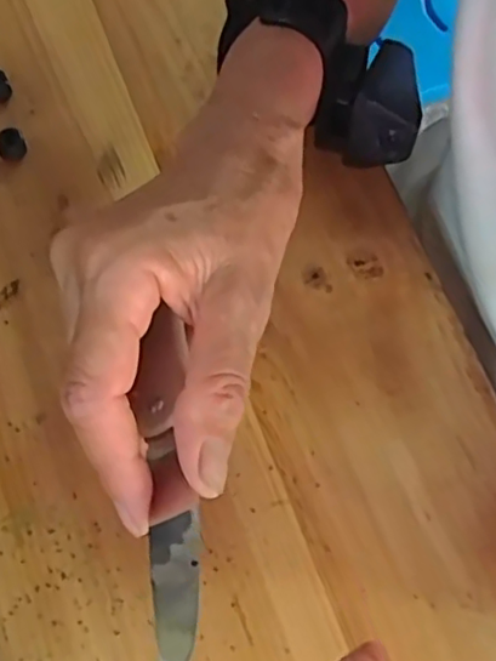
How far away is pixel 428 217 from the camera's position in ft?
1.387

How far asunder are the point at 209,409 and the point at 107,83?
0.225 meters

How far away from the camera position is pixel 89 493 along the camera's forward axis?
30.2 centimetres

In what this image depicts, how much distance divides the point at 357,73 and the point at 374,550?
0.209 metres

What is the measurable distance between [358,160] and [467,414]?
12.6 cm

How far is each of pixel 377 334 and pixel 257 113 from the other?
13.0cm

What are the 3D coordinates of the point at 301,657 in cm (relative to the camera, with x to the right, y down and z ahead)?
(2.0, 13.6, 29.7)

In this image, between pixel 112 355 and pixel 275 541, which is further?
pixel 275 541

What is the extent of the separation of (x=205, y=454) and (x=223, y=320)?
4.1cm

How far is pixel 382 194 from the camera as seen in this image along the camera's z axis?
35.5cm

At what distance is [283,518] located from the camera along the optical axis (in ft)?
1.018

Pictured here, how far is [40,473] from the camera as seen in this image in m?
0.300

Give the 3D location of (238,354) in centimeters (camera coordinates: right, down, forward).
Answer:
(-0.4, 0.7, 21.0)

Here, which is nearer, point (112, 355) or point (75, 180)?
point (112, 355)

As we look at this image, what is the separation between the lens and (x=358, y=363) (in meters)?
0.334

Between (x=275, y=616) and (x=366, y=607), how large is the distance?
0.039 m

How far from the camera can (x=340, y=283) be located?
34.2cm

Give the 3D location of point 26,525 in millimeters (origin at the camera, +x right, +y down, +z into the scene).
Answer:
(-99, 86, 295)

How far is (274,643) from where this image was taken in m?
0.297

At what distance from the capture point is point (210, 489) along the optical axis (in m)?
0.201
